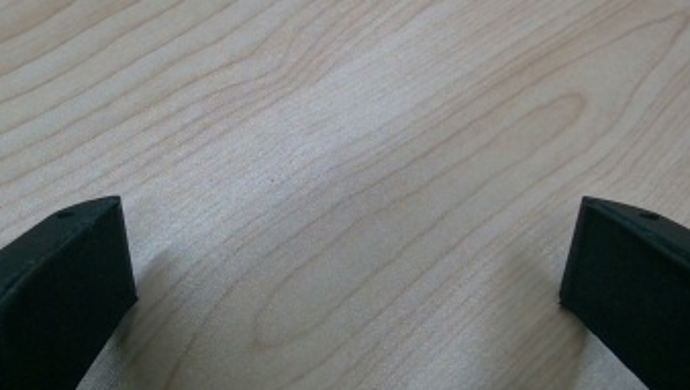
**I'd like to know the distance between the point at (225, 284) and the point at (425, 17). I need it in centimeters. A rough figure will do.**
Just about 10 cm.

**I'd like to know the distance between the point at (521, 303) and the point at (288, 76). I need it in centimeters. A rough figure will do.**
Just about 8 cm.

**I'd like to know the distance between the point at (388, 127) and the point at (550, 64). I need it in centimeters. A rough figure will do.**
Just about 5 cm.

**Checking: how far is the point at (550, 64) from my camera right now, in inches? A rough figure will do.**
It's about 5 in away.

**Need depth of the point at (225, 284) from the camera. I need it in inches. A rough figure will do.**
Maybe 4 in.

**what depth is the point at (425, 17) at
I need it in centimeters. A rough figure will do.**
Depth: 13 cm.

